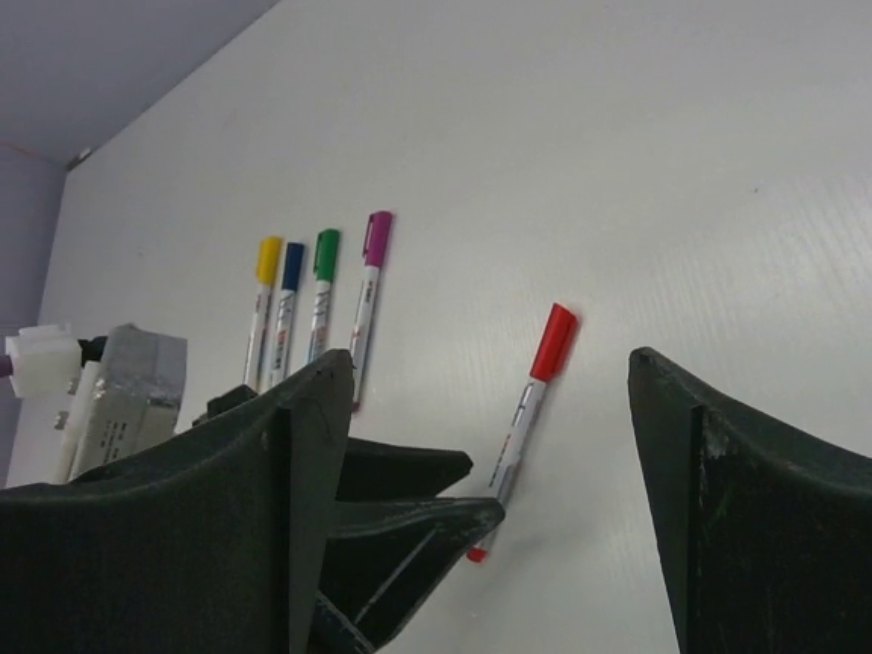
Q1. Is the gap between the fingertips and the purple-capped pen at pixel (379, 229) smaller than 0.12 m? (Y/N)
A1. N

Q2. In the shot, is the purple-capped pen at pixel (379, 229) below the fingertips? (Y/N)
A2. N

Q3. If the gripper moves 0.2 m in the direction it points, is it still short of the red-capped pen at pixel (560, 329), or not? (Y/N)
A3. N

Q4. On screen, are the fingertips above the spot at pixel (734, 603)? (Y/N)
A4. Y

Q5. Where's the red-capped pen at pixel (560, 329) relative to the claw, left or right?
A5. right

